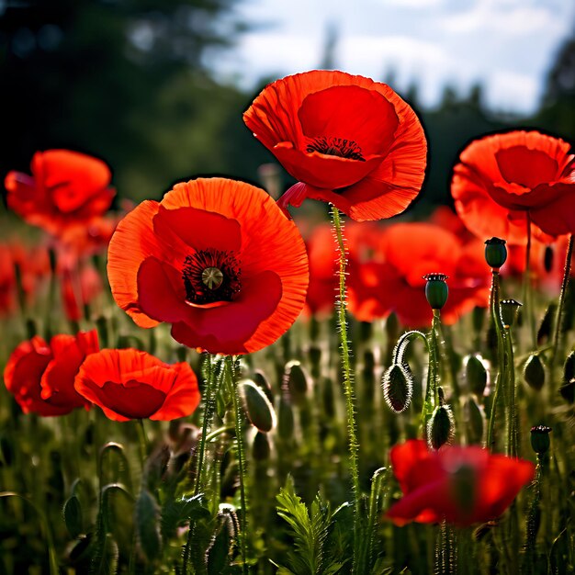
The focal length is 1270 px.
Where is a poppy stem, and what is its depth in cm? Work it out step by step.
Location: (348, 381)
Edges: (332, 205), (356, 571)
Size in pixels = √((356 − 332)² + (571 − 205)²) = 367 px
Actual size ≈ 14.3 cm
Depth = focal length × actual size ÷ size in pixels = 1270 × 14.3 ÷ 367 = 49.5 cm
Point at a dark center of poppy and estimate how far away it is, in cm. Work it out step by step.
Location: (211, 276)
Edges: (183, 278), (239, 275)
Size in pixels = √((239 − 183)² + (278 − 275)²) = 56 px
Actual size ≈ 2.3 cm
Depth = focal length × actual size ÷ size in pixels = 1270 × 2.3 ÷ 56 = 52.2 cm
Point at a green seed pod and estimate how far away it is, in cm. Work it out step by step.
Location: (398, 387)
Edges: (397, 412), (398, 364)
Size in pixels = √((398 − 397)² + (412 − 364)²) = 48 px
Actual size ≈ 1.9 cm
Depth = focal length × actual size ÷ size in pixels = 1270 × 1.9 ÷ 48 = 50.3 cm
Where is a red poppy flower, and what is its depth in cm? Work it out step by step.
Location: (210, 266)
Edges: (109, 246), (306, 287)
Size in pixels = √((306 − 109)² + (287 − 246)²) = 201 px
Actual size ≈ 7.9 cm
Depth = focal length × actual size ÷ size in pixels = 1270 × 7.9 ÷ 201 = 49.9 cm
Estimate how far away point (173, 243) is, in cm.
50.7
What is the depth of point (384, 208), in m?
0.52
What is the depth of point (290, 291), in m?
0.49
